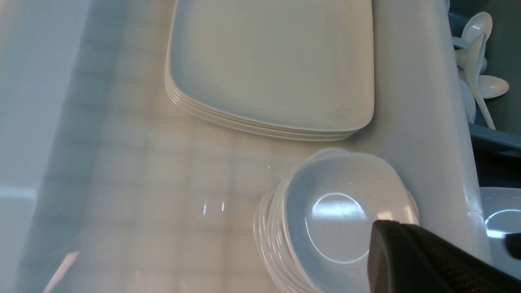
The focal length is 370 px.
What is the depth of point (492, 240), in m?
0.46
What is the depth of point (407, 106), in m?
0.38
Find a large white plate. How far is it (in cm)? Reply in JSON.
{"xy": [270, 58], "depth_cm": 42.0}
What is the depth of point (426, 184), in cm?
33.9
